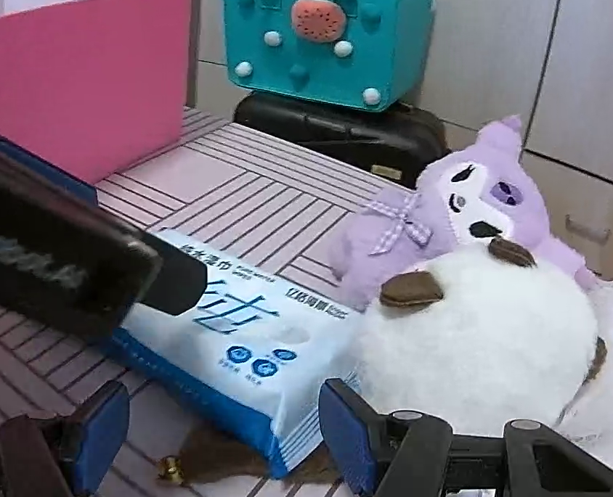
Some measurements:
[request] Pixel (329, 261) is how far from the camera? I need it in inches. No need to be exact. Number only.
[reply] 10
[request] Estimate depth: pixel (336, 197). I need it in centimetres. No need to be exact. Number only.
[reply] 33
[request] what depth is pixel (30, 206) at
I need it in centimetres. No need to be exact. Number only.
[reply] 7
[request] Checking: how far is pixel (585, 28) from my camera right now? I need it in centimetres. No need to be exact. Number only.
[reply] 80
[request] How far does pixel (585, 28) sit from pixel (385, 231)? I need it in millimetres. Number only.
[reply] 819
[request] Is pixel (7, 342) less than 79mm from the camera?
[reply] no
